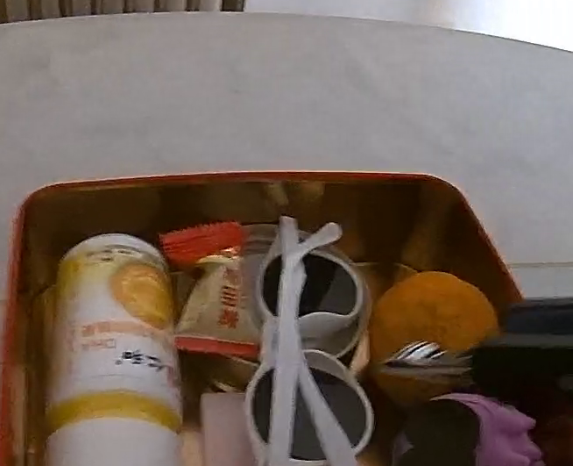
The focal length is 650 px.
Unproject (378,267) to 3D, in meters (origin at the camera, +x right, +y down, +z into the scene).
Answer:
(0.043, 0.015, 0.306)

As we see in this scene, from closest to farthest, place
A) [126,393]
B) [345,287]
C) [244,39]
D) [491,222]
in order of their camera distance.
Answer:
1. [126,393]
2. [345,287]
3. [491,222]
4. [244,39]

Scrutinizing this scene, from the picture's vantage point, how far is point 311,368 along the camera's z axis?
0.217m

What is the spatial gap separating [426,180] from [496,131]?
0.674 ft

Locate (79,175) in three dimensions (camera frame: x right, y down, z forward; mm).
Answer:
(-111, -34, 347)

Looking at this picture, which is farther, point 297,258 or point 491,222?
point 491,222

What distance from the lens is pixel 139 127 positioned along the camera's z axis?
0.389 m

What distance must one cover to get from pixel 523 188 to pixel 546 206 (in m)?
0.019

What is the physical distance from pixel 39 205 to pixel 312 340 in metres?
0.114

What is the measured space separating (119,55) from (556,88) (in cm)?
36.6

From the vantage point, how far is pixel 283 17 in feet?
1.777

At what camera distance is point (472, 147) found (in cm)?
43.0

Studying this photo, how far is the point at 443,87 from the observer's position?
0.491 metres

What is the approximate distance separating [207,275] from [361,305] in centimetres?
6.1

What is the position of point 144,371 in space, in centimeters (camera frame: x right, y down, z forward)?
(-4.4, 4.3, 19.7)

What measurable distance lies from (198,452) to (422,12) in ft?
4.065

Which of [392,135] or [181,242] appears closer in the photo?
[181,242]

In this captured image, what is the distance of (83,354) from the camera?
0.197 m

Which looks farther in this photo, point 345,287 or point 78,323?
point 345,287

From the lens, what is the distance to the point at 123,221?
10.19 inches

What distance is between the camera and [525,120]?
477 mm

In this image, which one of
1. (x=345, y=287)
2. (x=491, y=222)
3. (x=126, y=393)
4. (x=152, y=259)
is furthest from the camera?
(x=491, y=222)

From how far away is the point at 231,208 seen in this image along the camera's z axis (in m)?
0.269
